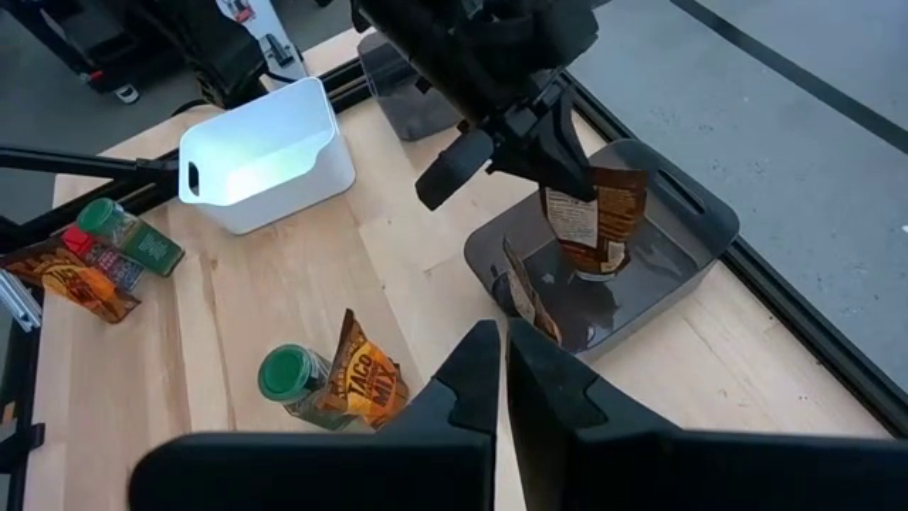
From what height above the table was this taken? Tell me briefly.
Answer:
It's 41.5 cm up.
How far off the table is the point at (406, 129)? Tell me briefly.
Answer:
Its height is 2.2 cm.
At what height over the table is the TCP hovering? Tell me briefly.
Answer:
The tips are 31.2 cm up.
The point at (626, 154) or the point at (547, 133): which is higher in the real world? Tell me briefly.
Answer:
The point at (547, 133) is higher.
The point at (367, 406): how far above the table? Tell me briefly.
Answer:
Its height is 5.8 cm.
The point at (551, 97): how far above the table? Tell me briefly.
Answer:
It's 19.6 cm up.
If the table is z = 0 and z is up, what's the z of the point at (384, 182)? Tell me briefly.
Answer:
Its height is 0.0 cm.
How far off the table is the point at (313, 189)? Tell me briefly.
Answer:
It's 4.0 cm up.
